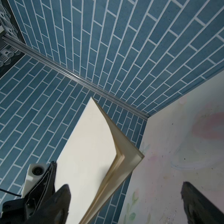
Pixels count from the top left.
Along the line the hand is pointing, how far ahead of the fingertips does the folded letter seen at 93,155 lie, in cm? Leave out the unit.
4
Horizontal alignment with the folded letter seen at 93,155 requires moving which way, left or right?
left
